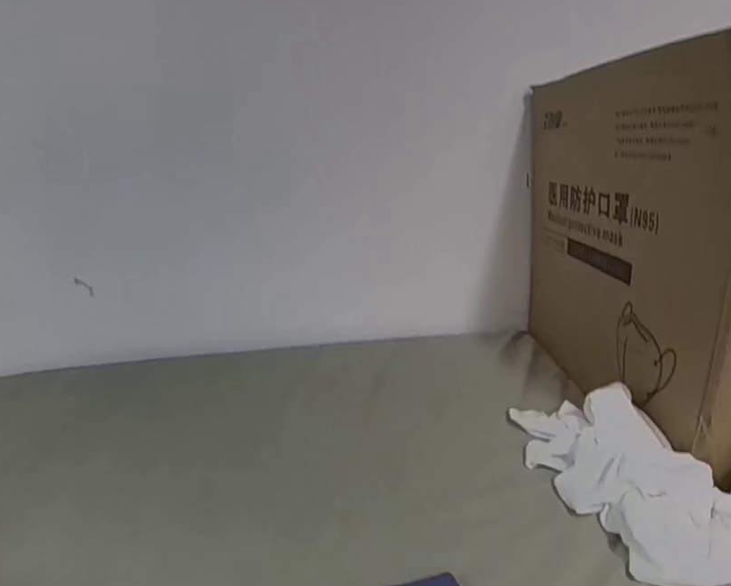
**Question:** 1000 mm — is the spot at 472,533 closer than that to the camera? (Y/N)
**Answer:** Y

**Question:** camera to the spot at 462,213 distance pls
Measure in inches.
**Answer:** Roughly 38.5 in

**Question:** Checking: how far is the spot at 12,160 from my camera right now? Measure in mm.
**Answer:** Roughly 921 mm

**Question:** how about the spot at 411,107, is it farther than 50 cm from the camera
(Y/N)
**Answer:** Y

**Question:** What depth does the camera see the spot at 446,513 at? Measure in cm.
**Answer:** Roughly 48.0 cm

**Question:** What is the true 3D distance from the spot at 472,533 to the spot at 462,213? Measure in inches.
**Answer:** Roughly 26.1 in

